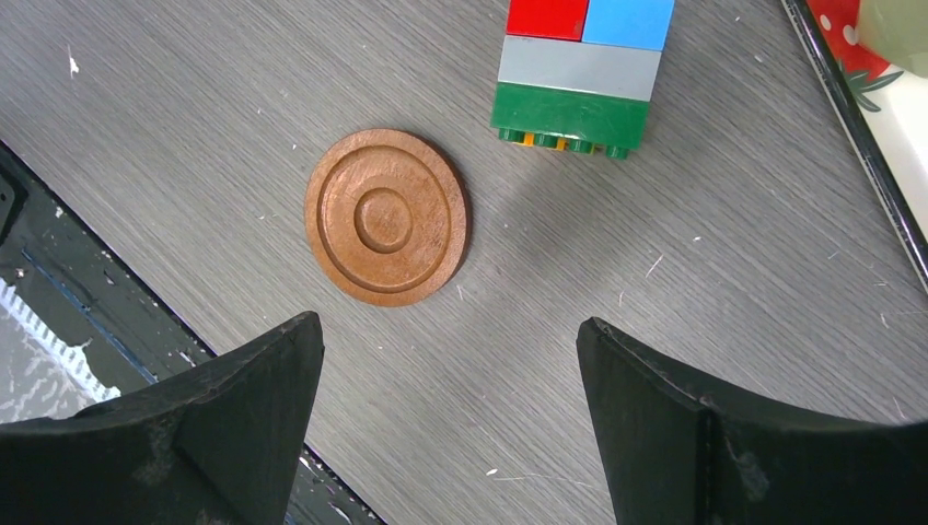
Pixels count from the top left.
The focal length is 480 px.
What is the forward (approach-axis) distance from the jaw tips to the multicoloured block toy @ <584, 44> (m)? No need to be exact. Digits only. 0.11
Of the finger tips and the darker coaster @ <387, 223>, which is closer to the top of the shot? the darker coaster @ <387, 223>
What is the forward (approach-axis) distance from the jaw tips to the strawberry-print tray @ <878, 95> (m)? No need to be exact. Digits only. 0.11
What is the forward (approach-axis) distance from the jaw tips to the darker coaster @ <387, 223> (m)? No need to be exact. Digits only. 0.13
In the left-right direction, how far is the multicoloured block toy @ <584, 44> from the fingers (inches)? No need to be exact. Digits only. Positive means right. 2
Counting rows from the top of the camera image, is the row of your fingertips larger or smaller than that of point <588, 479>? smaller
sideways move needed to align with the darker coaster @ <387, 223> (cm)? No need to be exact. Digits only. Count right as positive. -4
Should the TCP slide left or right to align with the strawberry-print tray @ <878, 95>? right
